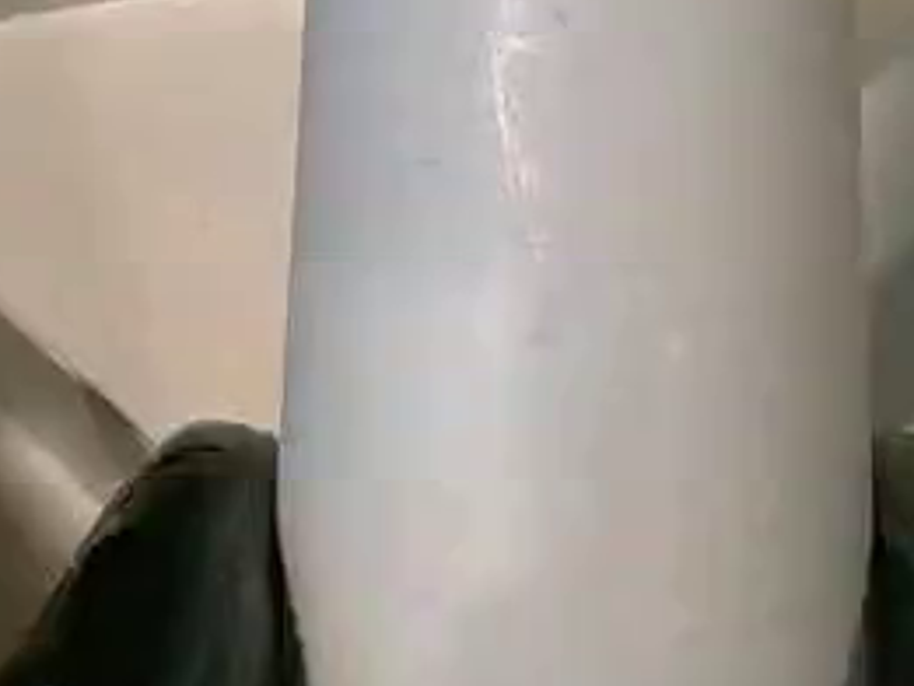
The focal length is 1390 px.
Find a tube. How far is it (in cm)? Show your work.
Location: (583, 229)
Endpoints: (289, 372), (867, 363)
Size in pixels = √((867 − 289)² + (372 − 363)²) = 578 px
True size ≈ 4.0 cm
Depth = focal length × true size ÷ size in pixels = 1390 × 4.0 ÷ 578 = 9.6 cm
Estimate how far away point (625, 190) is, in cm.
9.1
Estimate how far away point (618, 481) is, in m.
0.088
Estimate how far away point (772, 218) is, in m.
0.093
